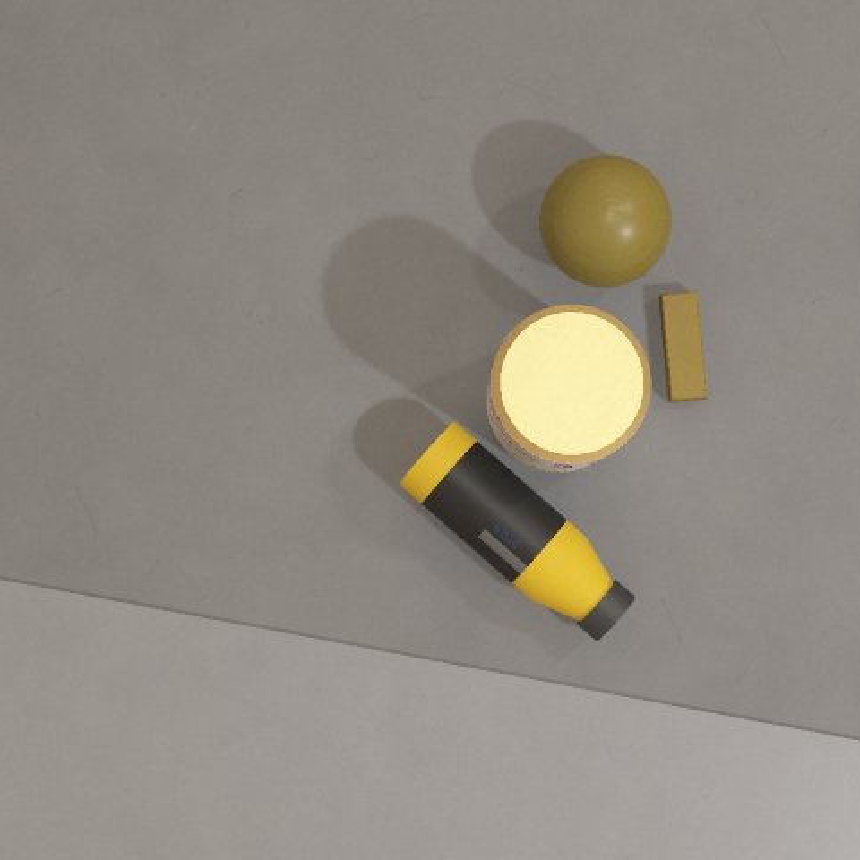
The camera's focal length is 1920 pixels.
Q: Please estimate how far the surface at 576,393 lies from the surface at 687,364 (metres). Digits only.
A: 0.118
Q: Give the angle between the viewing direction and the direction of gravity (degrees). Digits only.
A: 4
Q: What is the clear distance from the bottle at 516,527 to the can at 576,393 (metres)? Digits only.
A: 0.007
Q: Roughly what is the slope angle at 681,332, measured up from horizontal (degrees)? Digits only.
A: 0
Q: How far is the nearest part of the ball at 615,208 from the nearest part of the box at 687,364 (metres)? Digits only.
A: 0.017
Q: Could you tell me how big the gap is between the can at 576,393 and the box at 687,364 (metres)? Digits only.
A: 0.020
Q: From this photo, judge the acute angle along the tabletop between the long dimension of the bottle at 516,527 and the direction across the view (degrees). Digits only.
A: 41
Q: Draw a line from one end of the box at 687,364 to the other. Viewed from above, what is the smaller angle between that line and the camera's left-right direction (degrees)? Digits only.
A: 85
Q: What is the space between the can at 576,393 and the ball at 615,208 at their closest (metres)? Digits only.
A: 0.021
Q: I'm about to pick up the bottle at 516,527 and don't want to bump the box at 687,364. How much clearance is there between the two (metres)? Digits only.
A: 0.082
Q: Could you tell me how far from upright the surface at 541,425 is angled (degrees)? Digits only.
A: 90
